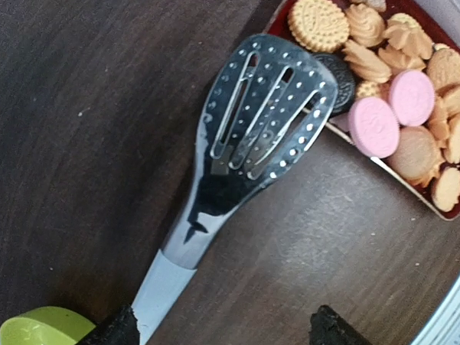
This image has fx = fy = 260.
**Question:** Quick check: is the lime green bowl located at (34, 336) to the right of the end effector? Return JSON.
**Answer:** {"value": false}

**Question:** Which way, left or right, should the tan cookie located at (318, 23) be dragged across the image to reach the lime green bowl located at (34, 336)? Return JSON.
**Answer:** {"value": "left"}

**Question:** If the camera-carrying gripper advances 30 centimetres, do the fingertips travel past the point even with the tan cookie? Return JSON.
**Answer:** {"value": true}

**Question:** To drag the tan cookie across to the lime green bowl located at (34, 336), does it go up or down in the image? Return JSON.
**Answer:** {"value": "down"}

